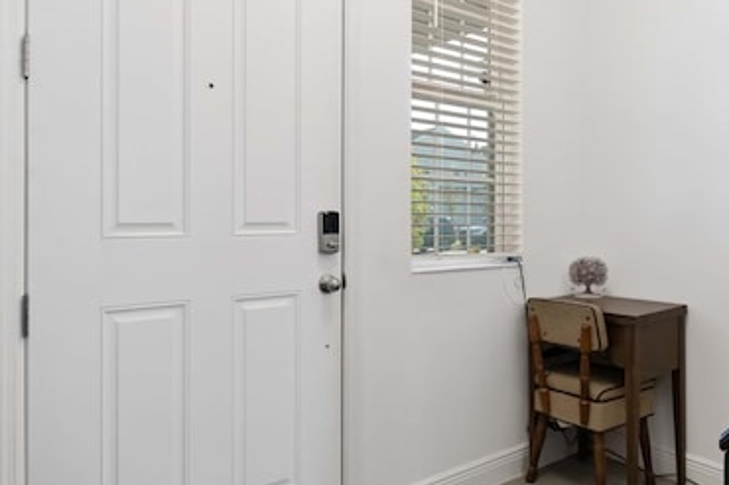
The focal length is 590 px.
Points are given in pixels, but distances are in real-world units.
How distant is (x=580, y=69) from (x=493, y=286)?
1.20 metres

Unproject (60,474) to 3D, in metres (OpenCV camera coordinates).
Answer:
(-0.78, 0.61, 1.66)

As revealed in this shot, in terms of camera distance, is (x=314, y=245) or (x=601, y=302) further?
(x=601, y=302)

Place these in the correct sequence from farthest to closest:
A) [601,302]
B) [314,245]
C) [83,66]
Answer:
[601,302]
[314,245]
[83,66]

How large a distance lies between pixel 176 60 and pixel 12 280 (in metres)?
0.74

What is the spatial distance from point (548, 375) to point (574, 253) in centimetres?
65

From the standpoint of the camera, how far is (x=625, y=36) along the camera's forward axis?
8.74 ft

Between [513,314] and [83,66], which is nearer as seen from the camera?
[83,66]

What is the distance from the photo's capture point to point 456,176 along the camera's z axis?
2.46 metres

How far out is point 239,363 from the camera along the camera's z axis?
192 centimetres

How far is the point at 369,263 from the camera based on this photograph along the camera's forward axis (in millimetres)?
2167

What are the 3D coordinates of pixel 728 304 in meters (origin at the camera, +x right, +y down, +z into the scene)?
(1.52, 0.26, 2.31)

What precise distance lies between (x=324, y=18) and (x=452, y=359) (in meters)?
1.38

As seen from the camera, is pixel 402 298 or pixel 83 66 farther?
pixel 402 298

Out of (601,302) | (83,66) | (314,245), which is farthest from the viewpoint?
(601,302)

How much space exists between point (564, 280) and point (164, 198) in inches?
72.2

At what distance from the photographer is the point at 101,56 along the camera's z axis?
1.69 m

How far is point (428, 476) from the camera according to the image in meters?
2.34

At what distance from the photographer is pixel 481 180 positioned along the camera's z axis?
2.54m

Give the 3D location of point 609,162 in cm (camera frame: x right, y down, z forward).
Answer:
(119, -39, 274)

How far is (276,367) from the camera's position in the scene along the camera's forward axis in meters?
1.98

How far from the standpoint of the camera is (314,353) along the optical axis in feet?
6.76

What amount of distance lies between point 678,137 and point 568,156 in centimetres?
51
